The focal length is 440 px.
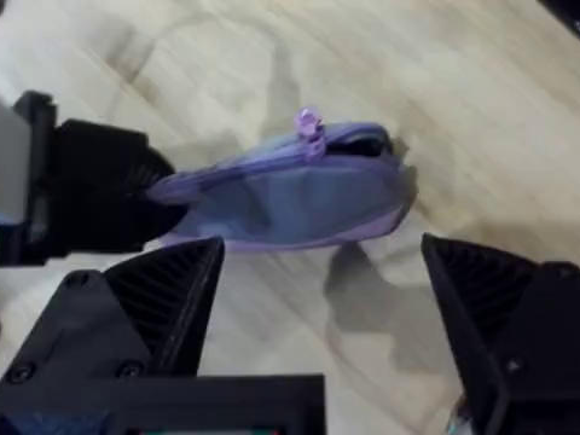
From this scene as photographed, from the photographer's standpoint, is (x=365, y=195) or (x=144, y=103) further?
(x=144, y=103)

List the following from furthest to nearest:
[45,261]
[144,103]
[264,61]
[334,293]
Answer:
[144,103] → [264,61] → [334,293] → [45,261]

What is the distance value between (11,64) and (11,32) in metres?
0.037

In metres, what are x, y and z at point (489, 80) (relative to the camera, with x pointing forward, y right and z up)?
(0.342, 0.160, 0.110)

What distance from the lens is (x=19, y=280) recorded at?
0.494 metres

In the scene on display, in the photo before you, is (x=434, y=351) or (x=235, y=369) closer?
(x=434, y=351)

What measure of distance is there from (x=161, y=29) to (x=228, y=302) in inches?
10.89

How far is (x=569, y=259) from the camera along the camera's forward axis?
0.321m

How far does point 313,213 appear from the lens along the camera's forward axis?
0.314 m

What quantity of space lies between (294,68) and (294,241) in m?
0.165

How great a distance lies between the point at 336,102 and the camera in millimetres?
383

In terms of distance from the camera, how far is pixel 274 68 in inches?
15.88

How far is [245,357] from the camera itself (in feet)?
1.327

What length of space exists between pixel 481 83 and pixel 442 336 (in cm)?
20.5

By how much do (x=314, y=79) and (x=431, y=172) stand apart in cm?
13.2

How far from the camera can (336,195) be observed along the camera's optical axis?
11.96 inches

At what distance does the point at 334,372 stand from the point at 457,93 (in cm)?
25.5

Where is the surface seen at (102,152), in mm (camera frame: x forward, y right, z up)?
(300, -124, 43)

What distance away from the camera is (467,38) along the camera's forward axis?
349 millimetres

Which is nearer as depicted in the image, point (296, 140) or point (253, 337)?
point (296, 140)

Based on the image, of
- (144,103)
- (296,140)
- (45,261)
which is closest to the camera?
(45,261)

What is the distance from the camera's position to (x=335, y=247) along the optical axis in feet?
1.247

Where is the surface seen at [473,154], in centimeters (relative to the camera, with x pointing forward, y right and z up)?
(34.5, 14.7, 5.1)
